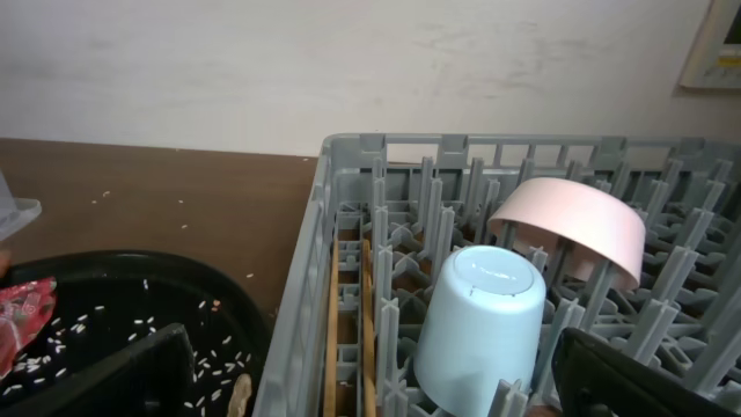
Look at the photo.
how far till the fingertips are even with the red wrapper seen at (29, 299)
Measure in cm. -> 19.1 cm.
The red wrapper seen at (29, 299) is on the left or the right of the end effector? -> Left.
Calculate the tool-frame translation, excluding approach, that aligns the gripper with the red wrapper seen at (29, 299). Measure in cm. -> Left 29.9 cm, down 13.9 cm.
